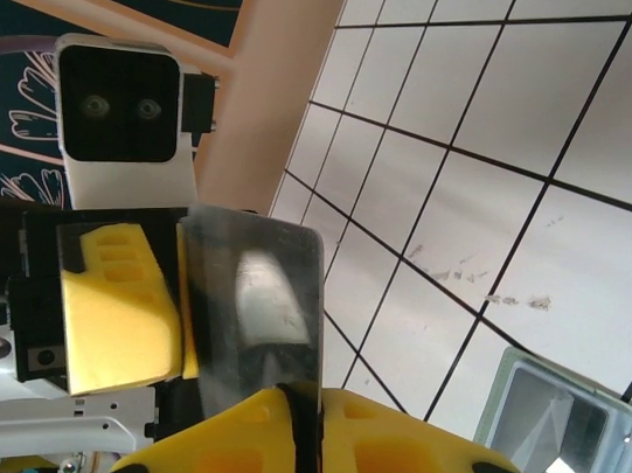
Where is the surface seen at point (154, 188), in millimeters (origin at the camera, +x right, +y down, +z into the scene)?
(-65, -19, 183)

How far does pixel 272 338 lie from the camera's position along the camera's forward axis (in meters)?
0.090

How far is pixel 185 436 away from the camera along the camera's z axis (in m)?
0.069

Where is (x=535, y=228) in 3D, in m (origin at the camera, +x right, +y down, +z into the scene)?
(0.140, -0.005, 0.298)

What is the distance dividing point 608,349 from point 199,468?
0.251 meters

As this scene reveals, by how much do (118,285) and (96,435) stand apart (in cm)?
35.8

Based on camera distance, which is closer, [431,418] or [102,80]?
[102,80]

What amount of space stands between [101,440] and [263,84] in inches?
19.76

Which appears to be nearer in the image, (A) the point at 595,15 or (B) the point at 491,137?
(A) the point at 595,15

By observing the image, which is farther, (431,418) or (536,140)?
(431,418)

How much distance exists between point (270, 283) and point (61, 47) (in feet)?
0.408

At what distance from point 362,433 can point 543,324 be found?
248 millimetres

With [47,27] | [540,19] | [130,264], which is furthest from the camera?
[47,27]

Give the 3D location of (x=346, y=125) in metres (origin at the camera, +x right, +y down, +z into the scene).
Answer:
(0.034, -0.128, 0.535)

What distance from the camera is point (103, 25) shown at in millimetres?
579

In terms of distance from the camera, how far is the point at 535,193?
30.4 cm

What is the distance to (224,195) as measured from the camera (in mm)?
715

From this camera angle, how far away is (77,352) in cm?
11.8

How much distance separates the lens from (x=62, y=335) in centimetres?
17.1

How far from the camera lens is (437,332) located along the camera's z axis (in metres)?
0.351

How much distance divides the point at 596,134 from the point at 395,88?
0.226 m

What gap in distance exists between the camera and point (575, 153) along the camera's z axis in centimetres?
28.6

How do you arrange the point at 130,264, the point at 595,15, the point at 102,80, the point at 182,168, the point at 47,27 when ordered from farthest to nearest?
the point at 47,27
the point at 595,15
the point at 182,168
the point at 102,80
the point at 130,264
